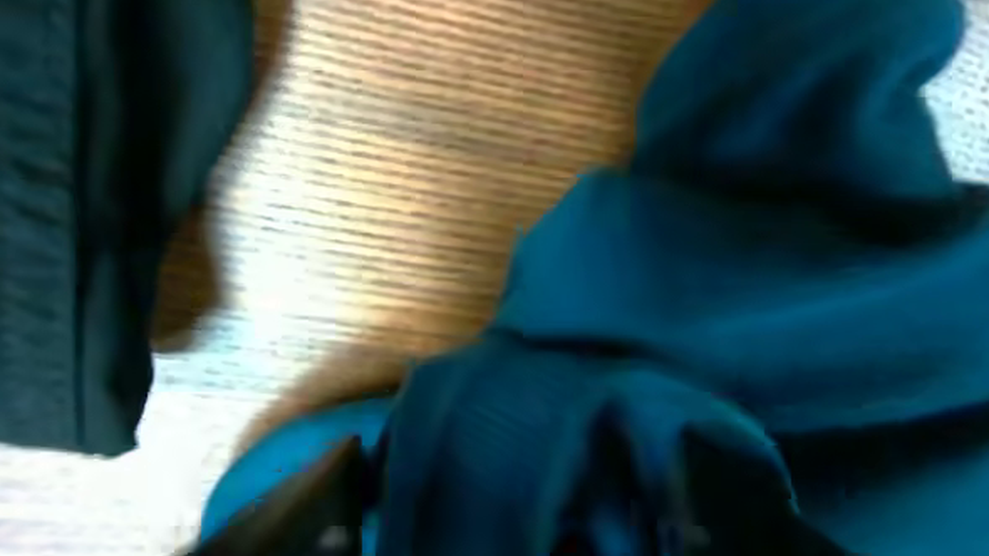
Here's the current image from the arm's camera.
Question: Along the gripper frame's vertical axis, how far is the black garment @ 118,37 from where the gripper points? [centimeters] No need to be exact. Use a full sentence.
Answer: The up/down move of the end effector in its own frame that lines it up with the black garment @ 118,37 is 7 cm up.

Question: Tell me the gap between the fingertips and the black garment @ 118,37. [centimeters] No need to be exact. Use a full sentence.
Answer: The black garment @ 118,37 sits 9 cm from the gripper's fingertips.

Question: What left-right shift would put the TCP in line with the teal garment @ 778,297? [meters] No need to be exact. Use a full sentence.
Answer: With respect to the gripper tips, the lateral displacement of the teal garment @ 778,297 is 0.04 m to the right.

